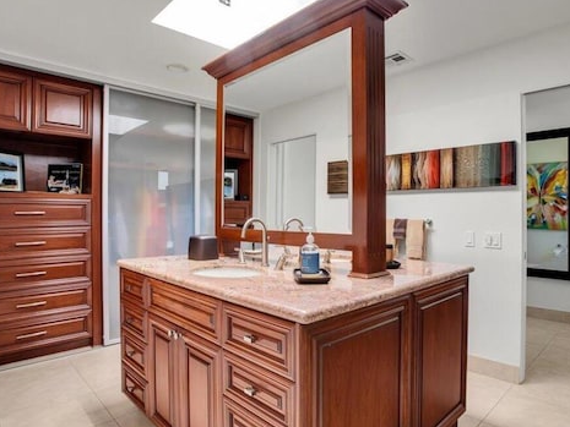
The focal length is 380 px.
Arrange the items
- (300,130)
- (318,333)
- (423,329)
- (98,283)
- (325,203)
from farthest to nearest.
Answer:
(98,283), (300,130), (325,203), (423,329), (318,333)

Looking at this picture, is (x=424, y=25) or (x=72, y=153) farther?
(x=72, y=153)

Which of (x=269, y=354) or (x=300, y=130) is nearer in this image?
(x=269, y=354)

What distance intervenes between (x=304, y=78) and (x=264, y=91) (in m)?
0.43

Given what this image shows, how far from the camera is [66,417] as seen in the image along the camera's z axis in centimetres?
231

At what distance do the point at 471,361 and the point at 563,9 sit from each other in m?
2.45

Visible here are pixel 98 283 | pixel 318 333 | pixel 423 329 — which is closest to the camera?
pixel 318 333

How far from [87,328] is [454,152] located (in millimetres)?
3432

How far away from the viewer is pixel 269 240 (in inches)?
91.2

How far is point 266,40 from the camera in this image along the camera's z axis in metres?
2.25

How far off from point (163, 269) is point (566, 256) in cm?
422

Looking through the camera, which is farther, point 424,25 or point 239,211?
point 239,211

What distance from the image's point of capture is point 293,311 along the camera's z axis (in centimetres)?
114

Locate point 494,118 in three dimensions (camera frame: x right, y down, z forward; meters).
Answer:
(1.52, -0.69, 2.68)

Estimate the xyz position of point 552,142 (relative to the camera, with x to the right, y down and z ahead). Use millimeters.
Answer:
(2957, -785, 4047)

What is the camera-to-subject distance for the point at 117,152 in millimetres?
3557

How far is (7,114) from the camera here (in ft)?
10.1

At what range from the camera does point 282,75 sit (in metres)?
2.42

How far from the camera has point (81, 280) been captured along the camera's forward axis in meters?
3.35

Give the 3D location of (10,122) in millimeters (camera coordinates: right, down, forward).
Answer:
(-2156, -712, 3093)

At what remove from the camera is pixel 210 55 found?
3.01 meters

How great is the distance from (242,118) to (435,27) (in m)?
1.48

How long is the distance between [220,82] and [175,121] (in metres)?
1.33
